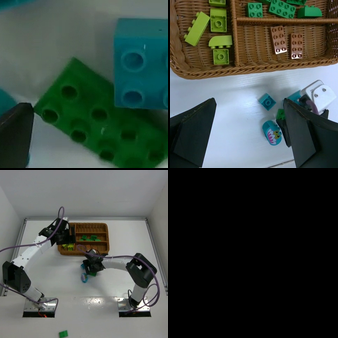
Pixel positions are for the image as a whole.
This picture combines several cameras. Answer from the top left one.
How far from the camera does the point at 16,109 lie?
0.456ft

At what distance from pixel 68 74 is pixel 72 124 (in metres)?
0.024

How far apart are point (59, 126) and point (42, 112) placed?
1.1 centimetres

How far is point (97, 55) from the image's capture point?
0.142m

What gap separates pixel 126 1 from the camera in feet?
0.414

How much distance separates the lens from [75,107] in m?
0.146

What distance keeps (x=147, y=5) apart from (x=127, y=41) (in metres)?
0.022

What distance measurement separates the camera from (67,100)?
0.142 meters

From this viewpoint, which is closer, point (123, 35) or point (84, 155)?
point (123, 35)

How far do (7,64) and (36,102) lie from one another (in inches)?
0.89

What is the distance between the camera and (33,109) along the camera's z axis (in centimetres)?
15.4

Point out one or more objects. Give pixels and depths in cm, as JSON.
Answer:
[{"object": "dark green brick", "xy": [107, 130], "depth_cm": 15.0}]

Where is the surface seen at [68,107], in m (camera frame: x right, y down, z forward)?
(-0.007, 0.010, 0.147)

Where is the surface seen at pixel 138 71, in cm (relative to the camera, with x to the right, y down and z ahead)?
(2.0, -0.5, 11.9)

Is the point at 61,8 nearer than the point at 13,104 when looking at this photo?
Yes

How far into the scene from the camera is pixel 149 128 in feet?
0.480

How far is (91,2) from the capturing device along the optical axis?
129 millimetres

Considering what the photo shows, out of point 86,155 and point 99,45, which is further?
point 86,155
